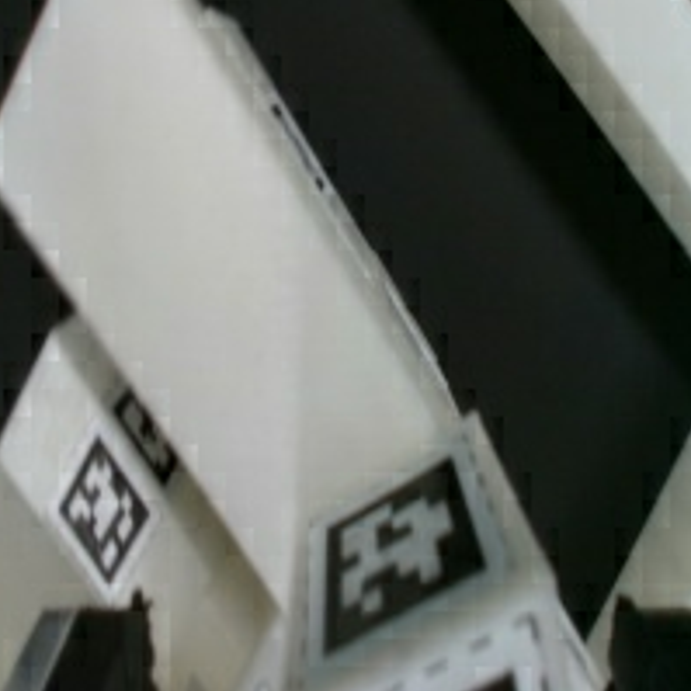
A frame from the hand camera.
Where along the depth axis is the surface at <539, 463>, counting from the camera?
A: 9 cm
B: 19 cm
B

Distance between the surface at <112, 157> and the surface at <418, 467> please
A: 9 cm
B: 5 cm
B

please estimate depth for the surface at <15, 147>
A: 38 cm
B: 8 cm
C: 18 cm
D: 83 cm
B

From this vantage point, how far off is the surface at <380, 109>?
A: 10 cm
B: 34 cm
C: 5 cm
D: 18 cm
D

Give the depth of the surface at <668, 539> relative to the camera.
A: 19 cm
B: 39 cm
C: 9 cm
A

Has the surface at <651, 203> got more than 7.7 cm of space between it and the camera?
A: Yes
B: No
A

